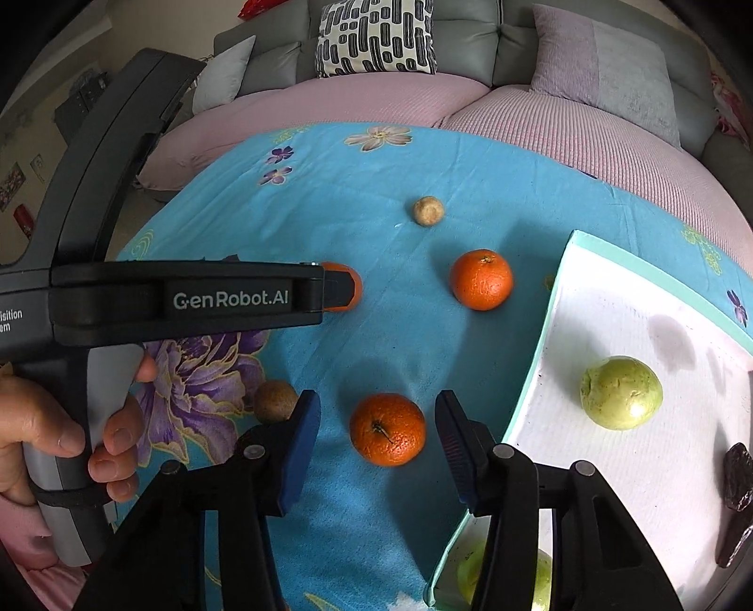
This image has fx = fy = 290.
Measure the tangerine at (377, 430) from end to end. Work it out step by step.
Actual size ≈ 3.5 cm
Edge pixels: (349, 430), (425, 430)
Apparent size = 425 - 349 = 76 px
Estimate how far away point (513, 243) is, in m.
0.195
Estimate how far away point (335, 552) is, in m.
0.110
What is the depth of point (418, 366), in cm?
15.8
